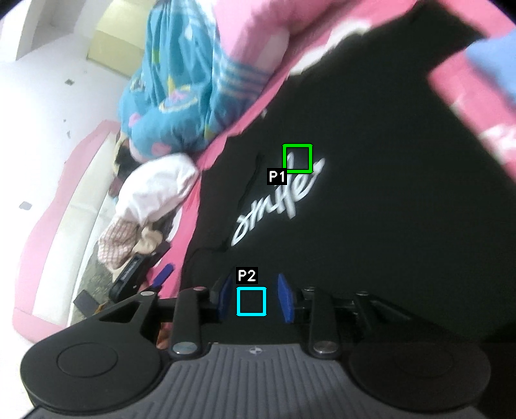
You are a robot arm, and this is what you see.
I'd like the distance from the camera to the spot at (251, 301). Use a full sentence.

In this image, the depth of the spot at (251, 301) is roughly 26.0 cm.

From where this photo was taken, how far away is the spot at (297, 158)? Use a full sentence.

The estimated depth of the spot at (297, 158) from the camera is 29.5 cm.

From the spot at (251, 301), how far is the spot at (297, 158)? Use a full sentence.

The distance from the spot at (251, 301) to the spot at (297, 158) is 18.2 cm.

